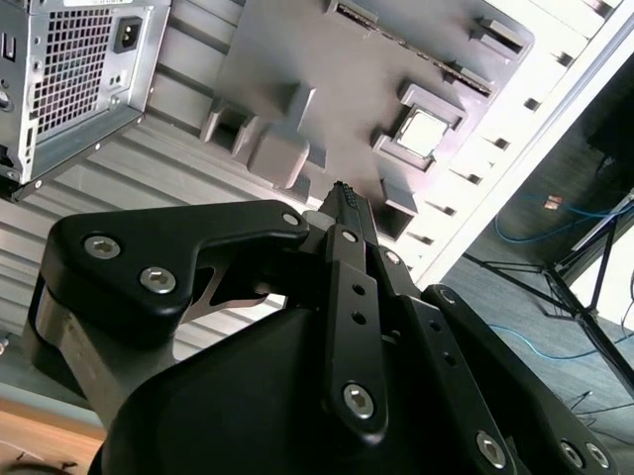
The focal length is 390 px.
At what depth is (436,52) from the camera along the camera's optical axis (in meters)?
0.315

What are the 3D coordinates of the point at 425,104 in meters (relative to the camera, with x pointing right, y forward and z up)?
(0.091, 0.327, 0.108)

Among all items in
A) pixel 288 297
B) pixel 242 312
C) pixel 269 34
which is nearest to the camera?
pixel 288 297

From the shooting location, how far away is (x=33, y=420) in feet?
2.740

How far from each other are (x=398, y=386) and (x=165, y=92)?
344 mm

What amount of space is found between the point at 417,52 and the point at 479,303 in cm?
144.3

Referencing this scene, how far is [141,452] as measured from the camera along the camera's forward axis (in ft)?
0.166

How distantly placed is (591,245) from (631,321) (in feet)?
1.372

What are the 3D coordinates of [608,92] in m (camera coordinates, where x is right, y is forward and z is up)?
(0.850, 1.126, 0.412)

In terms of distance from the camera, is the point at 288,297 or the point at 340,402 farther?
the point at 288,297

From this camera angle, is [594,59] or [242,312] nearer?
[594,59]

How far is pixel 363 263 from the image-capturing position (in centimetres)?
11.4

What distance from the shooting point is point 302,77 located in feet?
1.083

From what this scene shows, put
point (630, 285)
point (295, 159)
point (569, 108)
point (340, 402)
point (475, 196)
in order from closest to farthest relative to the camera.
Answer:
point (340, 402), point (295, 159), point (569, 108), point (475, 196), point (630, 285)

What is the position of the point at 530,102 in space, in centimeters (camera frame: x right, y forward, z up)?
(18.7, 33.9, 11.5)

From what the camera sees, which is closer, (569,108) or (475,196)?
(569,108)

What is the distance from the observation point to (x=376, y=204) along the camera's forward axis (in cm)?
38.8

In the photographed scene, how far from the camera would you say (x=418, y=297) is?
11.7 centimetres

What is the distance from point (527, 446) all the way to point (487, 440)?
2.3 cm

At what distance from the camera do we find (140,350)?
7.4cm

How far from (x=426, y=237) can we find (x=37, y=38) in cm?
35.7

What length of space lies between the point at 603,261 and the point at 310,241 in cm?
131.9

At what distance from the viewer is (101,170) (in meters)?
0.390
